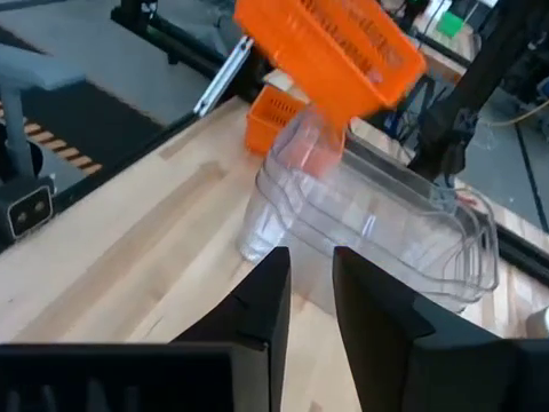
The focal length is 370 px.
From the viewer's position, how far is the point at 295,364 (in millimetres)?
377

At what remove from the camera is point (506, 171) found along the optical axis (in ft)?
10.252

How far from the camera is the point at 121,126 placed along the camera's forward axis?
1.819 m

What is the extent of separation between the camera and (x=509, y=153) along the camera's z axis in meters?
3.451

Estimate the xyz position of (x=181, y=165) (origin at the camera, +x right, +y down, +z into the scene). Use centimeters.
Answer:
(-12.7, -5.6, 51.5)

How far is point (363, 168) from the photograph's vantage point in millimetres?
662

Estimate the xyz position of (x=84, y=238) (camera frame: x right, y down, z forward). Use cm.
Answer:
(-19.5, 3.3, 38.7)

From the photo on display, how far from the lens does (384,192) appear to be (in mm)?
649

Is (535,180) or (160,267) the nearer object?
(160,267)

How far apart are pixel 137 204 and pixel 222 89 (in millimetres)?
274

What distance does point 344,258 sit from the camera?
3.76 inches

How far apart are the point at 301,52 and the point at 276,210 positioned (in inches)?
6.49

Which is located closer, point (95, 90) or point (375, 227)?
point (375, 227)

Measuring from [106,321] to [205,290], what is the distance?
0.098m

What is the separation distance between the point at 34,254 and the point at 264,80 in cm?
49.0

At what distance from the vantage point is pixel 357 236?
36.0 centimetres

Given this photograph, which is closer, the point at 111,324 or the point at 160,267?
the point at 111,324
